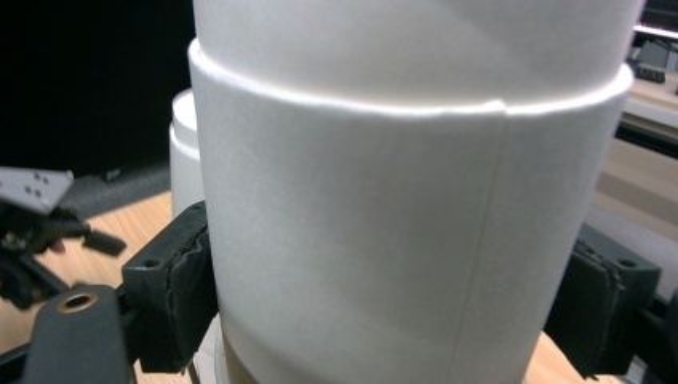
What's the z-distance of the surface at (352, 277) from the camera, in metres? Close to 0.048 metres.
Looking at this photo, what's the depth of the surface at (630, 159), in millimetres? Estimated at 1224 millimetres.
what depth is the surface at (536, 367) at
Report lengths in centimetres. Close to 44.1 centimetres.
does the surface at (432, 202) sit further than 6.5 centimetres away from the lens no
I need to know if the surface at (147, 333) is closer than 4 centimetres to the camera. no
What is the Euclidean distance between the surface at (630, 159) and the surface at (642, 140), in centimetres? approx 11.5 centimetres
